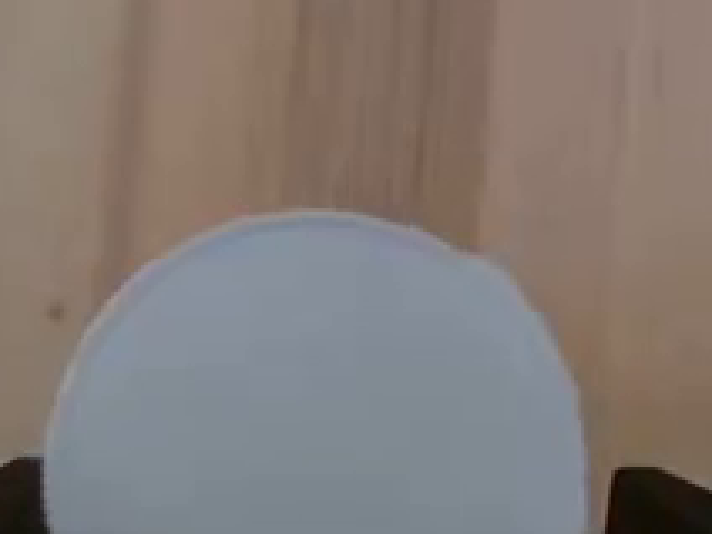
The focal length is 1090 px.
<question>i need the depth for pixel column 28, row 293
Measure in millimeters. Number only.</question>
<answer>149</answer>
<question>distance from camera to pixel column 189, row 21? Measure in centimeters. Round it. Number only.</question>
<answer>15</answer>
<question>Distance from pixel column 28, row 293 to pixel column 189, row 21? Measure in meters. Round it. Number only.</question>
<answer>0.04</answer>
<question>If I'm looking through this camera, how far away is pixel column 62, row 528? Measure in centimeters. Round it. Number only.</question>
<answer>8</answer>
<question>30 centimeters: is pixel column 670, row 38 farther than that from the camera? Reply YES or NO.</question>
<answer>NO</answer>
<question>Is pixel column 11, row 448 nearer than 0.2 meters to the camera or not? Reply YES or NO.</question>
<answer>YES</answer>
